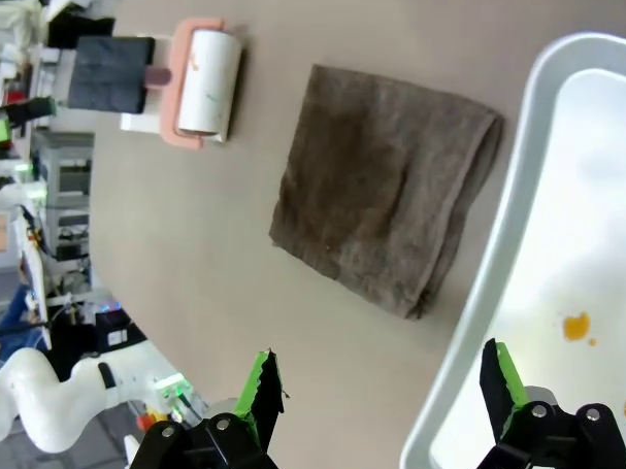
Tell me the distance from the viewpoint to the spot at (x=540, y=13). Roughly 18.4 cm.
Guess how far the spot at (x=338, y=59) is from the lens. Roughly 28.8 cm.
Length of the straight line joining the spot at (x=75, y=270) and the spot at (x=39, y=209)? Roughly 52.2 cm.
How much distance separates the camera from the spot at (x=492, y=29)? Roughly 20.8 cm.
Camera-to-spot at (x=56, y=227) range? Roughly 167.4 cm.
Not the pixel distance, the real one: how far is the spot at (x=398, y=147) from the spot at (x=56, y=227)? Roughly 200.6 cm.
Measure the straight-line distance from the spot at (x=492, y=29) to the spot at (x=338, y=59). Roughly 12.8 cm.
